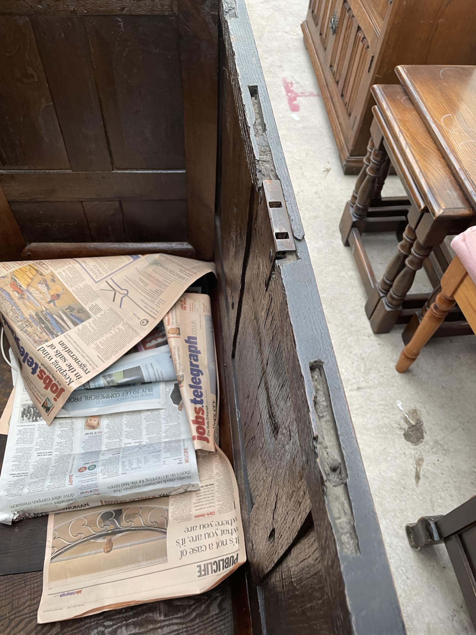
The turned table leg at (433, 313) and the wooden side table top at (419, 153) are 0.35 meters apart.
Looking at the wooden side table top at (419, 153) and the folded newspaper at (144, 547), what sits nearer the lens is the folded newspaper.
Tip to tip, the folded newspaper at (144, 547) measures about 0.36 meters.
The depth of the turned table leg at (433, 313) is 1.27 meters.
